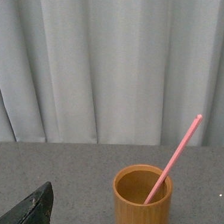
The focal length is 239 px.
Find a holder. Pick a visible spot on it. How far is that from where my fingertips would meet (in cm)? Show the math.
Where the fingertips would meet: pixel (145, 188), depth ≈ 10.0 cm
Holder: pixel (142, 218), depth ≈ 30.0 cm
Forward = object depth − fingertip depth = 30.0 − 10.0 = 20.0 cm
Right of the fingertips ≈ 1.2 cm
Down from the fingertips ≈ 8.3 cm
Total distance = √(forward² + right² + down²) = √(20.0² + 1.2² + 8.3²) = 21.7 cm
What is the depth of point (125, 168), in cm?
34.3
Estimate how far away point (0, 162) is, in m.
0.571
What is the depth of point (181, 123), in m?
0.627
